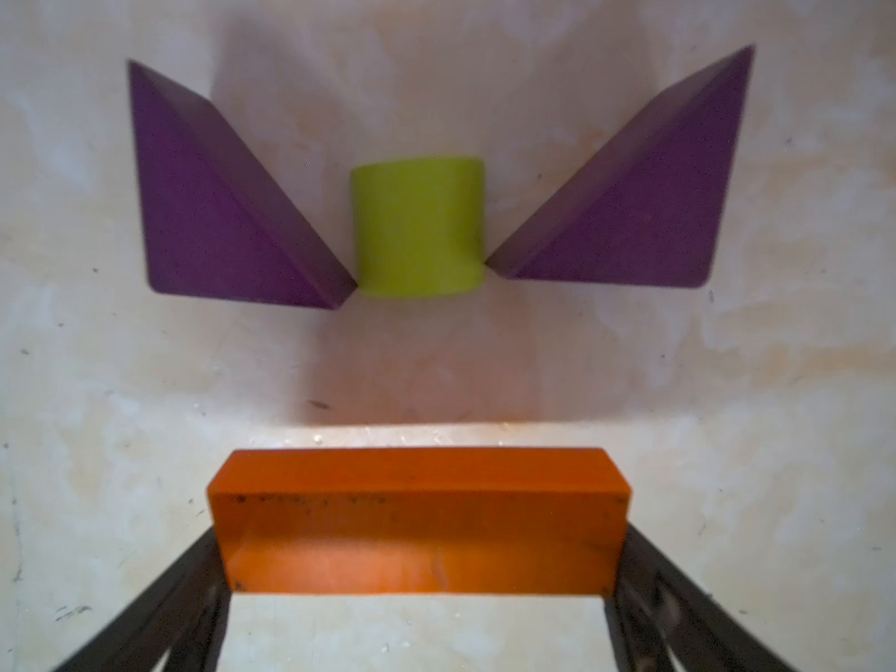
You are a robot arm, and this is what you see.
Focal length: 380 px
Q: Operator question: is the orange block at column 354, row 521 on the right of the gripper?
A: No
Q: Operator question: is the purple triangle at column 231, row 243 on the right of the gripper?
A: No
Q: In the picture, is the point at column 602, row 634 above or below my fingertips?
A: The point at column 602, row 634 appears below the fingertips in the picture.
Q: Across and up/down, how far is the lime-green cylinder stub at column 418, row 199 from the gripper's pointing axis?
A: It's 0.3 centimeters to the right and 7.4 centimeters up in the gripper's frame.
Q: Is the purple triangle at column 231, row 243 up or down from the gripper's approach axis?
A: For pointing at the purple triangle at column 231, row 243, the required vertical shift in the gripper's frame is up.
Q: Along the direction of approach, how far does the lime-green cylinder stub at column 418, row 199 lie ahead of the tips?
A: Estimated 3.2 centimeters.
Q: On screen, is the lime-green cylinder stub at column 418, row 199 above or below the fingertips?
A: The lime-green cylinder stub at column 418, row 199 appears above the fingertips in the frame.
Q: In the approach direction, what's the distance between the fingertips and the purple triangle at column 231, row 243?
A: 1.7 centimeters.
